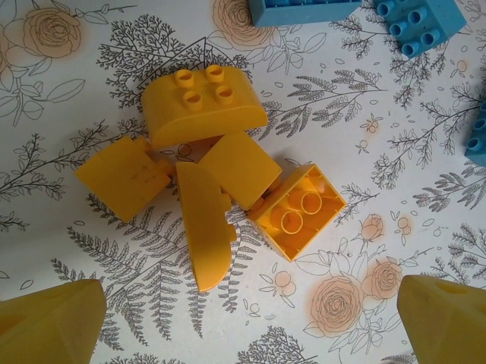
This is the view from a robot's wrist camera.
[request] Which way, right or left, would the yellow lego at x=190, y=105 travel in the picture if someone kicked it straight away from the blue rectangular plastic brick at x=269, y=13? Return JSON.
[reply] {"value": "left"}
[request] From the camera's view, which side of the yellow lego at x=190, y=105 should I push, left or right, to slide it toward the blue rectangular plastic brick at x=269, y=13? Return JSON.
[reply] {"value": "left"}
